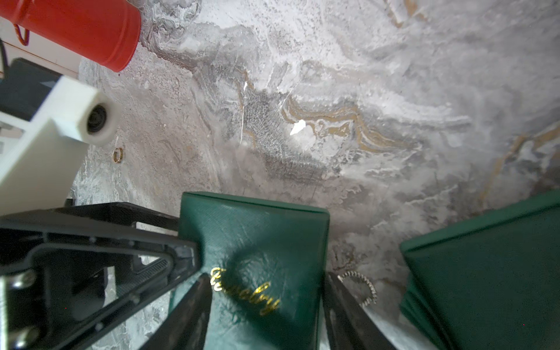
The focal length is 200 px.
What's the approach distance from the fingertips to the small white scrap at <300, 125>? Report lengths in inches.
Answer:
about 3.0 in
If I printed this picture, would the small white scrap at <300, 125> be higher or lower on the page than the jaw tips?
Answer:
higher
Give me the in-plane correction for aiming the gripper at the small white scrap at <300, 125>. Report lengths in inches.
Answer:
right 0.8 in; up 2.1 in
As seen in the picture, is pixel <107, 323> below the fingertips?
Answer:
yes
